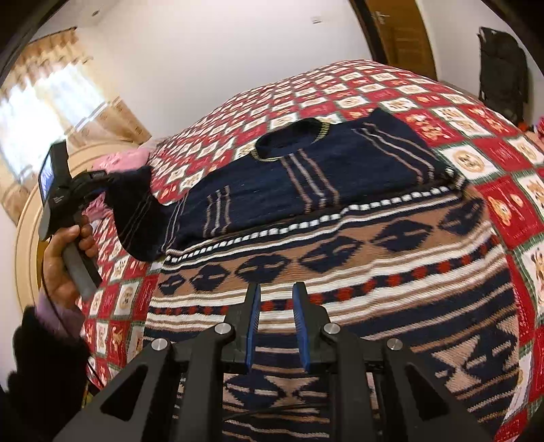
between the point at (428,345) and the small navy sweater at (306,170) which is further from camera
The small navy sweater at (306,170).

Say the depth of the point at (395,189).
21.2 centimeters.

please estimate depth for the point at (150,80)
139.0 centimeters.

